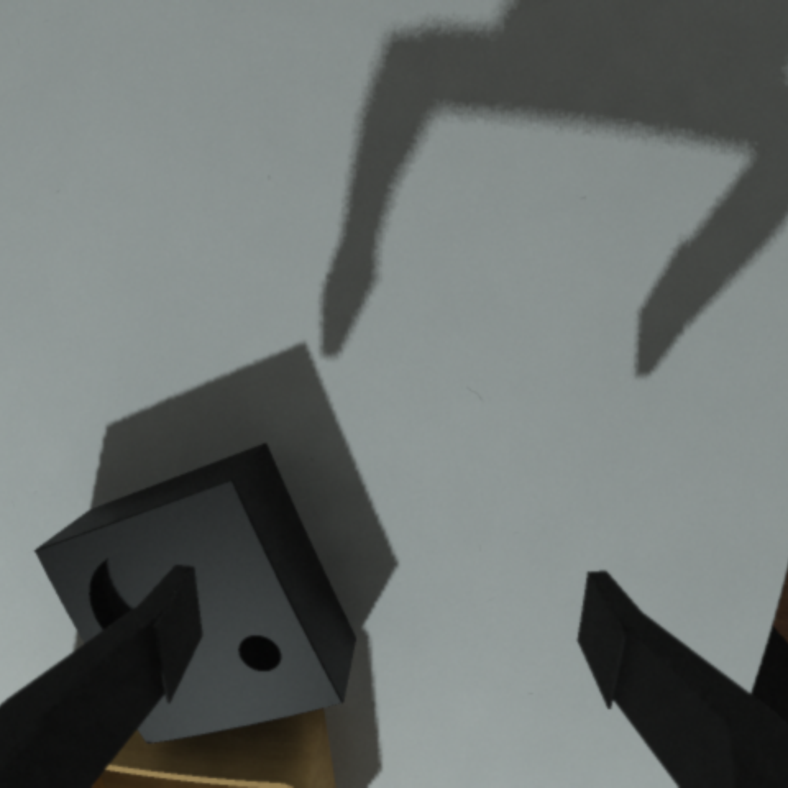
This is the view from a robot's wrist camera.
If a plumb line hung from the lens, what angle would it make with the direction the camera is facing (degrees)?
10
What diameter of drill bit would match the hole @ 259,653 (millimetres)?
12
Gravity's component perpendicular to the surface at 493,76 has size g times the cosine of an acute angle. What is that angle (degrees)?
0
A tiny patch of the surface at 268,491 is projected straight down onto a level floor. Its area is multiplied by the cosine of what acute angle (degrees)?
90
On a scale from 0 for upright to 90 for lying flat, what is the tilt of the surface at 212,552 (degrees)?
90
